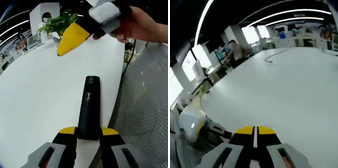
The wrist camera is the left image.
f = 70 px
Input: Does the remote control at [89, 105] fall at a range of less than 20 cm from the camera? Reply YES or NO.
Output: YES.
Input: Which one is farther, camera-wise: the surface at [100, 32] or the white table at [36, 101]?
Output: white table at [36, 101]
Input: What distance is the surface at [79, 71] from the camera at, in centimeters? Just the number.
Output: 23.9
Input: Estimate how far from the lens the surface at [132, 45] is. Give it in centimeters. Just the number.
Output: 97.3
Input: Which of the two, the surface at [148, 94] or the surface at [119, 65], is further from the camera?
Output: surface at [119, 65]
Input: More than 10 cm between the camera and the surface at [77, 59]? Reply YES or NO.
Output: YES.
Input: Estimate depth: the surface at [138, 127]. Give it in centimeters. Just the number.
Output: 8.5
